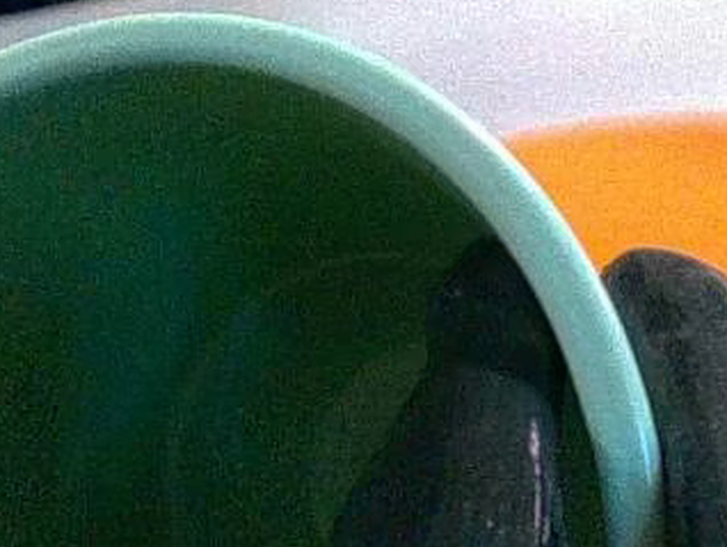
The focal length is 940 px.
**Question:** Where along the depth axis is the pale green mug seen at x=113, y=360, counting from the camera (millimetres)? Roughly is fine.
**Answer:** ~131 mm

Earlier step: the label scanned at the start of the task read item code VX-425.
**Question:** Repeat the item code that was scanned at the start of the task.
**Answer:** VX-425

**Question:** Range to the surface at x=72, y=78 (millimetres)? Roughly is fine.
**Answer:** ~83 mm

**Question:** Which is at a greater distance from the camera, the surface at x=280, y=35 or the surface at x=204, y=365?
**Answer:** the surface at x=204, y=365

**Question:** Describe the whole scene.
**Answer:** A round green container with a pale green rim fills much of the view, and its inside is dark. Two dark gripper fingers are at the right, one inside the rim and one outside it. Behind them are a bright orange object and a pale, whitish surface.

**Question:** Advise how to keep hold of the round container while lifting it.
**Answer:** Grip the rim firmly and keep it level.

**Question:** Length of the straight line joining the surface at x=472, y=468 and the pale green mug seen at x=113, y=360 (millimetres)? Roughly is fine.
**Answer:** ~80 mm

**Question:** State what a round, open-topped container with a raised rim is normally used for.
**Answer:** It is normally used for holding things such as food, liquid or small items.

